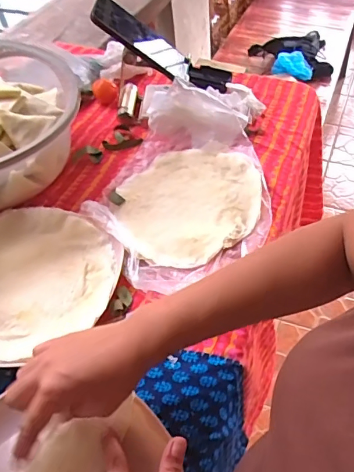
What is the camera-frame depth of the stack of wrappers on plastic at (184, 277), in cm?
62.3
